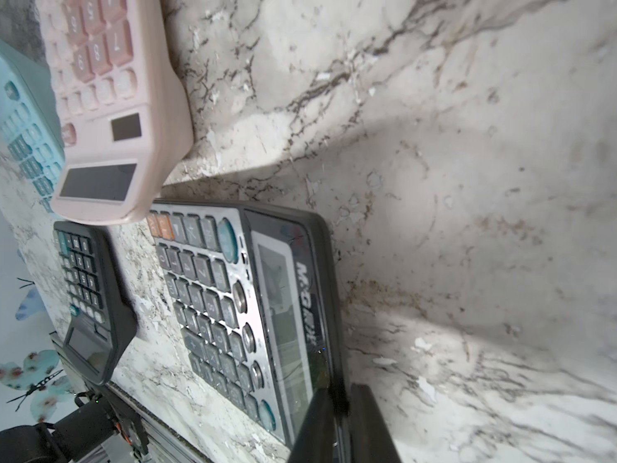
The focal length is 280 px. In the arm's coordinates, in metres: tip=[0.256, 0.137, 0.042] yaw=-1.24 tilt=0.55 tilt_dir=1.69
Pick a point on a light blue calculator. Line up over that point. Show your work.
Light blue calculator: at (8, 83)
Going straight down, the gripper lands at: (381, 337)
Offset right in the image ≈ -0.290 m
Offset up in the image ≈ 0.114 m
Image right, in the arm's axes = (cos(yaw), sin(yaw)) = (cos(-1.24), sin(-1.24)) = (0.325, -0.946)
Image up, in the arm's axes = (-sin(yaw), cos(yaw)) = (0.946, 0.325)
Move = offset right × image right + offset up × image up = -0.290 × (0.325, -0.946) + 0.114 × (0.946, 0.325) = (0.014, 0.311) m
Goal = tip + move = (0.256, 0.137) + (0.014, 0.311) = (0.270, 0.448) m
Distance to move = √(0.014² + 0.311²) = 0.311 m
Lined up before the move (within 0.02 m)? 0.311 ≥ 0.02, so no
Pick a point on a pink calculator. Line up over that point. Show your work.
Pink calculator: at (118, 88)
Going straight down, the gripper lands at: (381, 337)
Offset right in the image ≈ -0.128 m
Offset up in the image ≈ 0.100 m
Image right, in the arm's axes = (cos(yaw), sin(yaw)) = (cos(-1.24), sin(-1.24)) = (0.325, -0.946)
Image up, in the arm's axes = (-sin(yaw), cos(yaw)) = (0.946, 0.325)
Move = offset right × image right + offset up × image up = -0.128 × (0.325, -0.946) + 0.100 × (0.946, 0.325) = (0.053, 0.154) m
Goal = tip + move = (0.256, 0.137) + (0.053, 0.154) = (0.309, 0.291) m
Distance to move = √(0.053² + 0.154²) = 0.163 m
Lined up before the move (within 0.02 m)? 0.163 ≥ 0.02, so no
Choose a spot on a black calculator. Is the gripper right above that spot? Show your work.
Black calculator: at (102, 330)
Going straight down, the gripper lands at: (381, 337)
Offset right in the image ≈ -0.282 m
Offset up in the image ≈ -0.089 m, ignoring height (the point only appears above the landing spot because of the viewpoint)
Image right, in the arm's axes = (cos(yaw), sin(yaw)) = (cos(-1.24), sin(-1.24)) = (0.325, -0.946)
Image up, in the arm's axes = (-sin(yaw), cos(yaw)) = (0.946, 0.325)
Move = offset right × image right + offset up × image up = -0.282 × (0.325, -0.946) + (-0.089) × (0.946, 0.325) = (-0.176, 0.238) m
Goal = tip + move = (0.256, 0.137) + (-0.176, 0.238) = (0.080, 0.375) m
Distance to move = √((-0.176)² + 0.238²) = 0.296 m
Lined up (within 0.02 m)? 0.296 ≥ 0.02, so no
